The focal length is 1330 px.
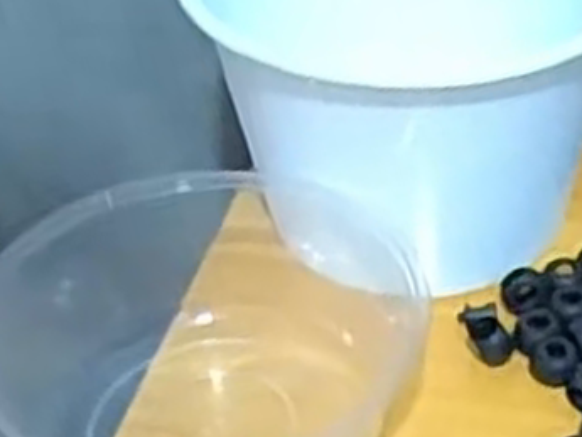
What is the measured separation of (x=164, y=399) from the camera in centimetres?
47.7

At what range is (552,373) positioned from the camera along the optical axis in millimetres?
463

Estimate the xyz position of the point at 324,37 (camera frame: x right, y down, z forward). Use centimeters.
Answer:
(1.2, -6.2, 46.9)

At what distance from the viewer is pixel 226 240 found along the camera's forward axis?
540 mm

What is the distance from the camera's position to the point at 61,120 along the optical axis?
27.30 inches

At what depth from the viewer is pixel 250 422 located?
0.47 metres

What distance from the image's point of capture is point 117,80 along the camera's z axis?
672 mm

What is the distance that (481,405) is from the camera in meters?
0.46

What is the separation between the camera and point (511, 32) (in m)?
0.47

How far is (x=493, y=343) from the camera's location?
0.47m
